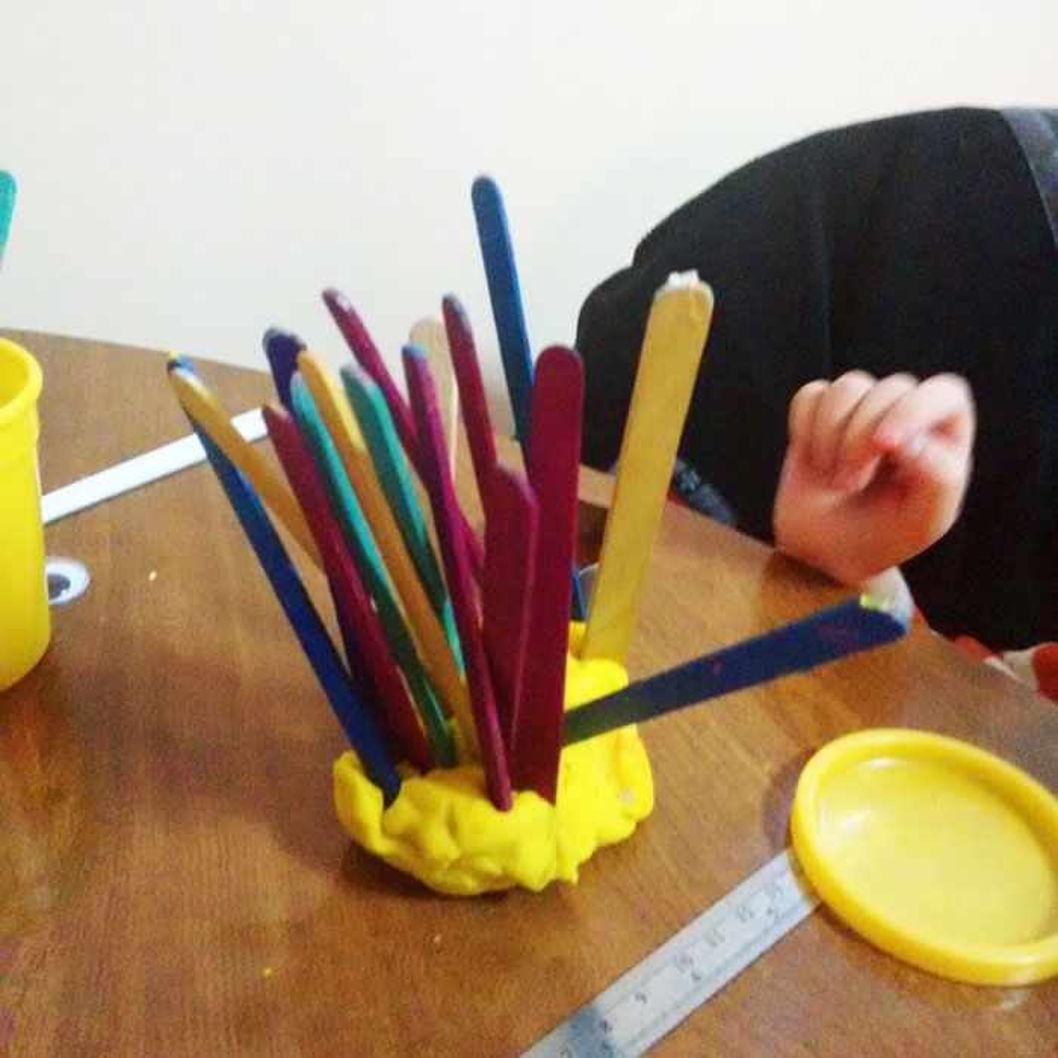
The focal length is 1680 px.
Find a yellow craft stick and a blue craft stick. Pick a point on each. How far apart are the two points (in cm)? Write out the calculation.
Yellow craft stick: pixel (389, 541), depth ≈ 37.4 cm
Blue craft stick: pixel (510, 322), depth ≈ 41.7 cm
Offset across the image ≈ 6.0 cm
Depth offset = 41.7 - 37.4 = 4.3 cm
Distance = √(offset across the image² + depth offset²) = √(6.0² + 4.3²) = 7.4 cm
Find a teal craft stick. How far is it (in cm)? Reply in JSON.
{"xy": [372, 570], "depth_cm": 38.8}
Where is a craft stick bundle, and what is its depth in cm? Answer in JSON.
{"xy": [484, 590], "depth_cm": 36.9}
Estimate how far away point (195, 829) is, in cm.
43.5
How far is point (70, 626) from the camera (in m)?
0.504
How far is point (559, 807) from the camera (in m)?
0.411
